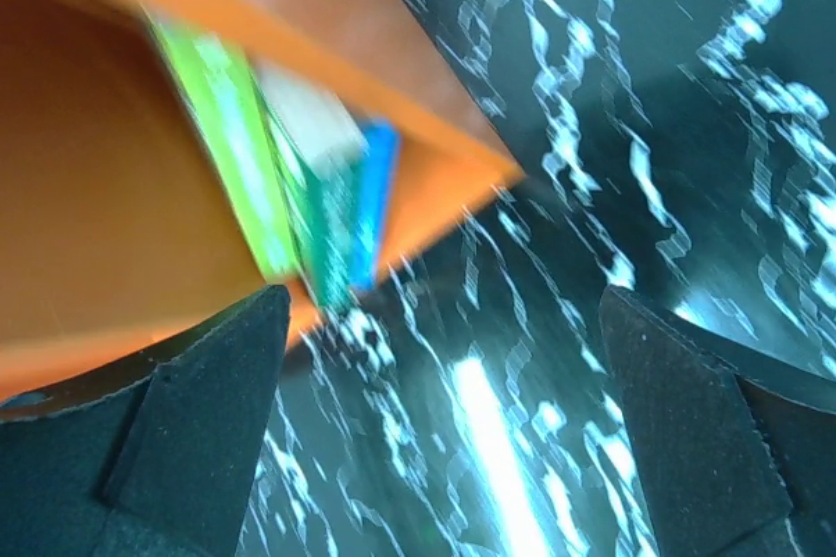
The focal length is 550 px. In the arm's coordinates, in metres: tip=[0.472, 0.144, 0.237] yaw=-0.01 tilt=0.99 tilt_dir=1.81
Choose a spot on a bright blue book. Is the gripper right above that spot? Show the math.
Bright blue book: pixel (378, 171)
Where the gripper would land: (567, 283)
Gap right in the image ≈ -0.052 m
Gap up in the image ≈ 0.050 m
Image right, in the arm's axes = (cos(yaw), sin(yaw)) = (cos(-0.01), sin(-0.01)) = (1.000, -0.010)
Image up, in the arm's axes = (-sin(yaw), cos(yaw)) = (0.010, 1.000)
Move = gap right × image right + gap up × image up = -0.052 × (1.000, -0.010) + 0.050 × (0.010, 1.000) = (-0.051, 0.051) m
Target = tip + move = (0.472, 0.144) + (-0.051, 0.051) = (0.421, 0.195) m
Length of the move = √((-0.051)² + 0.051²) = 0.072 m
Lined up (within 0.02 m)? 0.072 ≥ 0.02, so no
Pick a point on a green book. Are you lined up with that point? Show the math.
Green book: pixel (211, 71)
Where the gripper would land: (567, 283)
Gap right in the image ≈ -0.079 m
Gap up in the image ≈ 0.074 m
Image right, in the arm's axes = (cos(yaw), sin(yaw)) = (cos(-0.01), sin(-0.01)) = (1.000, -0.010)
Image up, in the arm's axes = (-sin(yaw), cos(yaw)) = (0.010, 1.000)
Move = gap right × image right + gap up × image up = -0.079 × (1.000, -0.010) + 0.074 × (0.010, 1.000) = (-0.078, 0.075) m
Target = tip + move = (0.472, 0.144) + (-0.078, 0.075) = (0.394, 0.219) m
Length of the move = √((-0.078)² + 0.075²) = 0.108 m
Lined up (within 0.02 m)? 0.108 ≥ 0.02, so no
